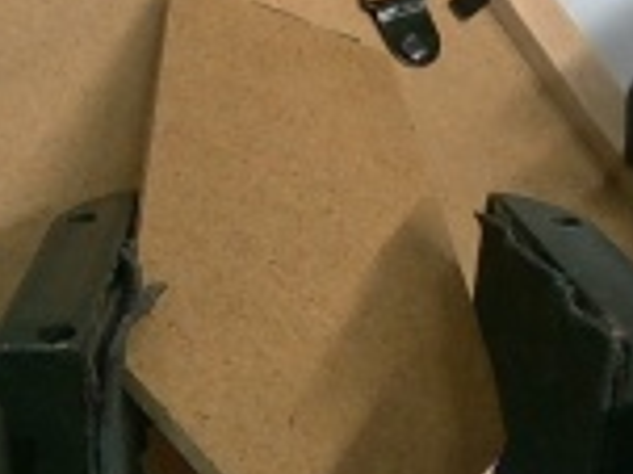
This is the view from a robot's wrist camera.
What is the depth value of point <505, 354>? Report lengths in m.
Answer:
Roughly 0.087 metres from the viewpoint.
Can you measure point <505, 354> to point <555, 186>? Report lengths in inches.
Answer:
About 2.5 inches.
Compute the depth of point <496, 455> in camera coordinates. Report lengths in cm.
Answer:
Around 8.4 centimetres.
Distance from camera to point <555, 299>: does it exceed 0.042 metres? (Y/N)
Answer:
Y
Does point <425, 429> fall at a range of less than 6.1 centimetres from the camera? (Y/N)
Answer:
N
